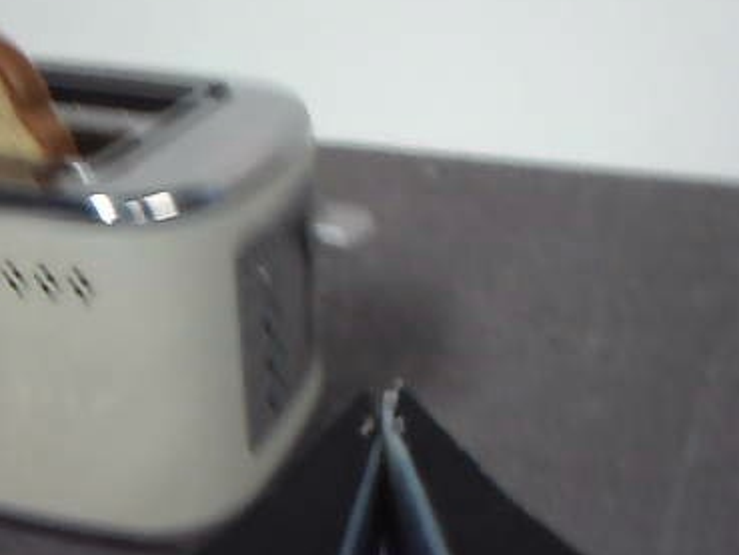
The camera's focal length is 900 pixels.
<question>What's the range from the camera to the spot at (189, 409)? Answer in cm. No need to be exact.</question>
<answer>36</answer>
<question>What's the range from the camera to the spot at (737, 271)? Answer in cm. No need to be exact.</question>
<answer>63</answer>
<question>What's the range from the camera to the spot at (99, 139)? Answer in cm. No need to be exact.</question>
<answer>37</answer>
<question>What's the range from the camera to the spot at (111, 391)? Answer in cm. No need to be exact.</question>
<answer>36</answer>
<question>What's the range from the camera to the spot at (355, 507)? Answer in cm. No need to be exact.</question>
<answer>10</answer>
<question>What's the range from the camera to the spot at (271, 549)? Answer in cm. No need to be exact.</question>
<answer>9</answer>
